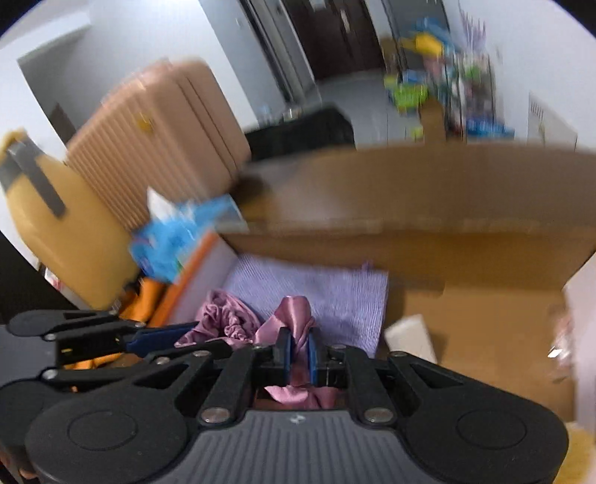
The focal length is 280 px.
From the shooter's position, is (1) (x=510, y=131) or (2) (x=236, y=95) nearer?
(1) (x=510, y=131)

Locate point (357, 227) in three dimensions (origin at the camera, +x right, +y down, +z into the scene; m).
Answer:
(0.040, -0.029, 0.188)

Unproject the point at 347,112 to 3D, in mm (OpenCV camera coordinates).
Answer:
(499, -1617, 2521)

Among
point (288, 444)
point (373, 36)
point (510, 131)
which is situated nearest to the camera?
point (288, 444)

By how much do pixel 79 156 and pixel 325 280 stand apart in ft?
1.493

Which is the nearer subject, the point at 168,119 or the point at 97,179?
the point at 168,119

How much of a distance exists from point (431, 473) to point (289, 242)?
0.196m

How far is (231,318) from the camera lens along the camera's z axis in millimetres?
188

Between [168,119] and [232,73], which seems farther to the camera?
[232,73]

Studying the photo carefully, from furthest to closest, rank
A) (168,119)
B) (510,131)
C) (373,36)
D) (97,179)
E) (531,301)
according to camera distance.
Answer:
1. (373,36)
2. (510,131)
3. (97,179)
4. (168,119)
5. (531,301)

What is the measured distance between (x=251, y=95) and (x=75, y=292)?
8.660 feet

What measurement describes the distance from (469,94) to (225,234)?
1849 millimetres

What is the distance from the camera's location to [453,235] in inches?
6.31

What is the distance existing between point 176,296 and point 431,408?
0.196 m

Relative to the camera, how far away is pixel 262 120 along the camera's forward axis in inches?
98.55

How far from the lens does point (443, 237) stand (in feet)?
0.539

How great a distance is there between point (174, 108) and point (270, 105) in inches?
112.18

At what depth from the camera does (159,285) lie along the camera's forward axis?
325 millimetres

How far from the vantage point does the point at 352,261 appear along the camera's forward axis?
0.210 m

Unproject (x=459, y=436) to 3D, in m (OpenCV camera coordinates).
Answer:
(0.033, 0.035, 0.042)

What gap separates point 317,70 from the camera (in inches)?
141.97

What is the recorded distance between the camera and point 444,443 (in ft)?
0.135

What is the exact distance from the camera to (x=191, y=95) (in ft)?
0.984
